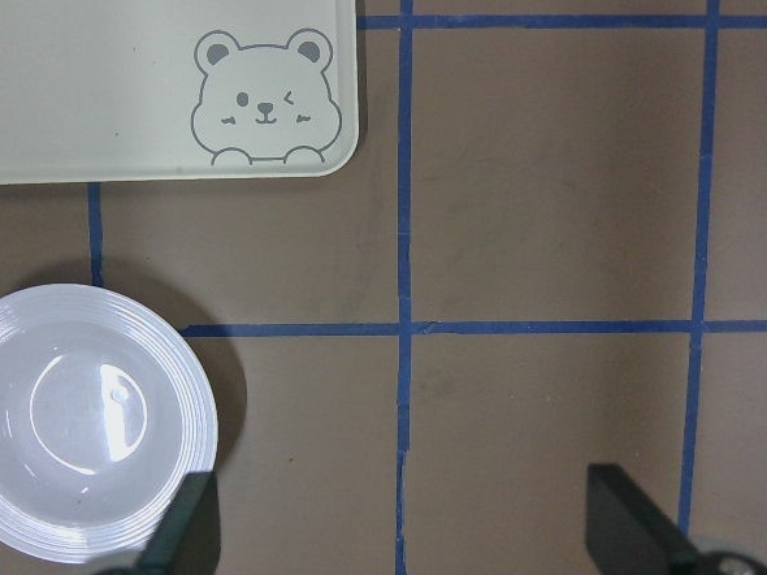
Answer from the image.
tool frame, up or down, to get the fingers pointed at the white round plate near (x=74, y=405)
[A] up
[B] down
B

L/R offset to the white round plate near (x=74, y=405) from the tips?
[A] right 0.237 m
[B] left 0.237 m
B

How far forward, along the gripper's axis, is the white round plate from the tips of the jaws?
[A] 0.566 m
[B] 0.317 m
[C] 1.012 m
B

